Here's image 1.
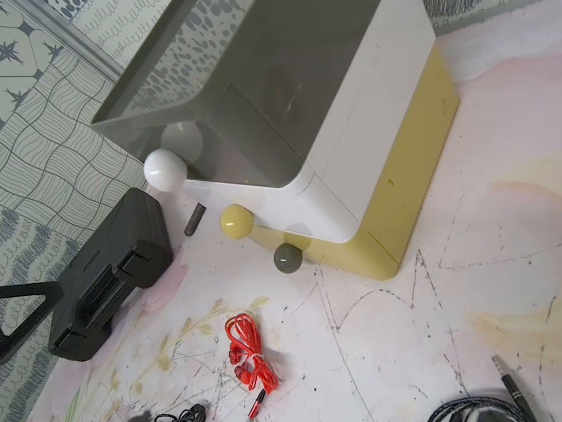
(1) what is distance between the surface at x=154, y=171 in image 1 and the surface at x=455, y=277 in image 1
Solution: About 240 mm.
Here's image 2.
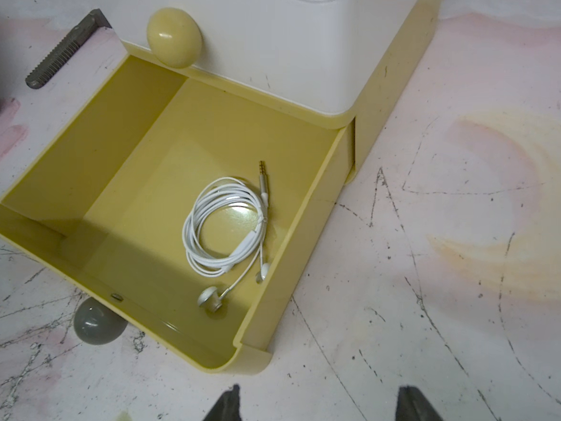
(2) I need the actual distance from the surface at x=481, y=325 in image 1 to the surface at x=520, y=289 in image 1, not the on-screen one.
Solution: Roughly 36 mm.
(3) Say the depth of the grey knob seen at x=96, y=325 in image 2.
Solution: It's roughly 201 mm from the lens.
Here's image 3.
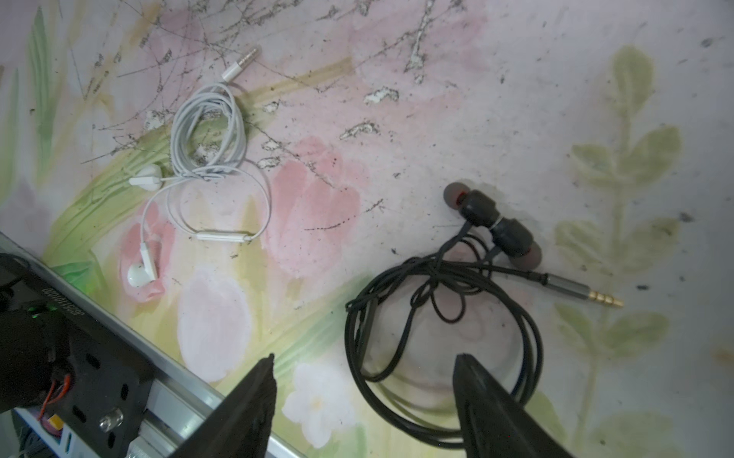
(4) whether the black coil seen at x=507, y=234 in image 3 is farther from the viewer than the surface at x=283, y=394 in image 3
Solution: no
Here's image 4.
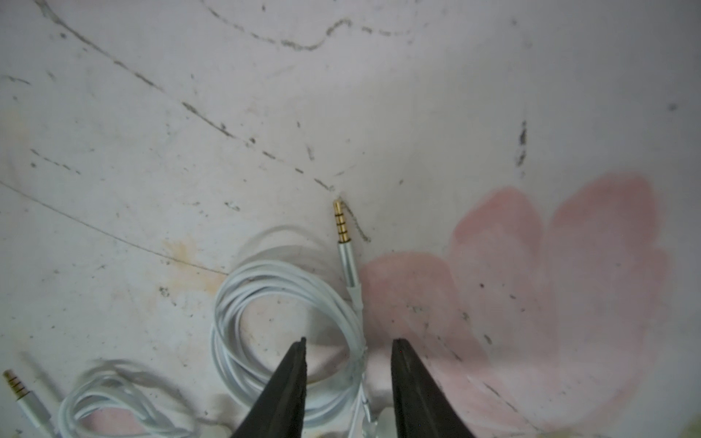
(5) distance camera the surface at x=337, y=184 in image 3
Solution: It's about 139 mm away.
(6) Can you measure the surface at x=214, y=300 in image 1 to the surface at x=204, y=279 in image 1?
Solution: Roughly 46 mm in a straight line.
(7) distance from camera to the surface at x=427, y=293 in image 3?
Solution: Maybe 121 mm.
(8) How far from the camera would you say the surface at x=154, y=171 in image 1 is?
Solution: Roughly 258 mm.
